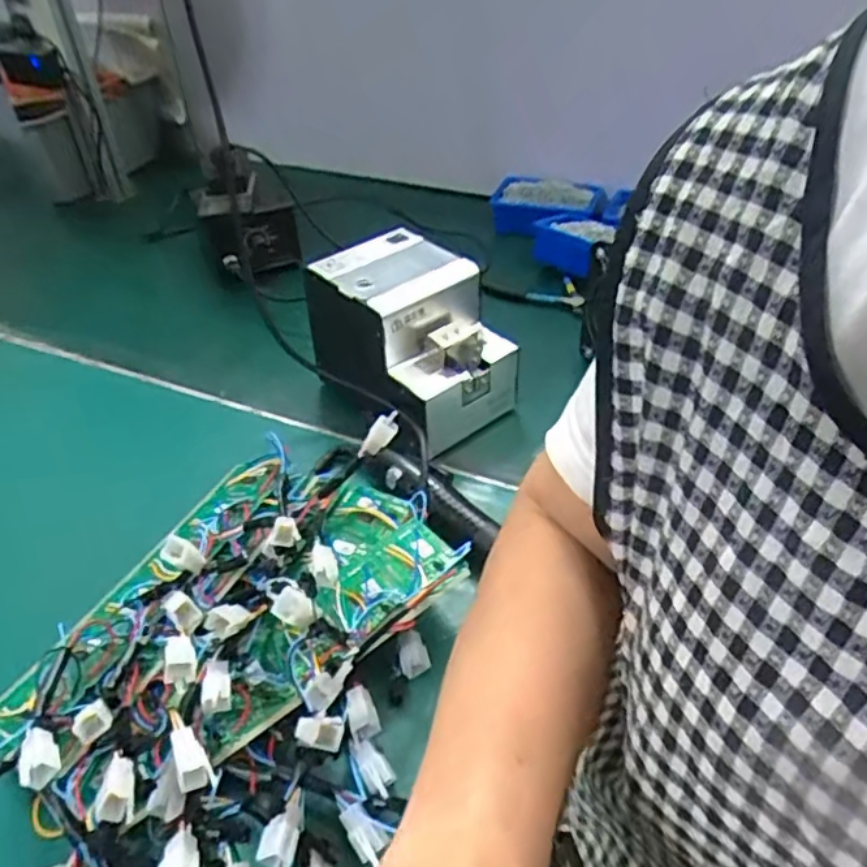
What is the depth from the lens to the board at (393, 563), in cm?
57.1
